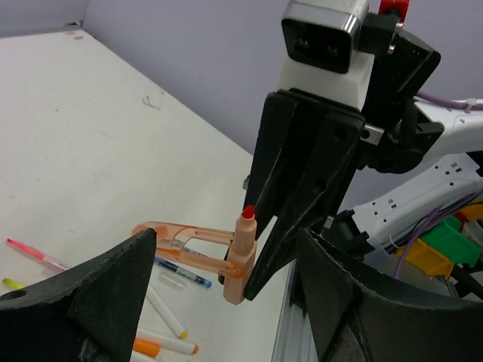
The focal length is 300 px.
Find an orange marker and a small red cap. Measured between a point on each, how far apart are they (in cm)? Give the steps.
Orange marker: pixel (242, 252), depth ≈ 16.3 cm
Small red cap: pixel (249, 213), depth ≈ 15.4 cm
Offset across the image ≈ 2.3 cm
Depth offset = 16.3 - 15.4 = 0.9 cm
Distance = sqrt(offset across the image^2 + depth offset^2) = sqrt(2.3^2 + 0.9^2) = 2.5 cm
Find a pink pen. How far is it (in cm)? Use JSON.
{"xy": [39, 256], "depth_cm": 34.2}
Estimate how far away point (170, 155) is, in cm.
59.6
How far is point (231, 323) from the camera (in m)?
0.428
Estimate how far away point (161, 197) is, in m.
0.511
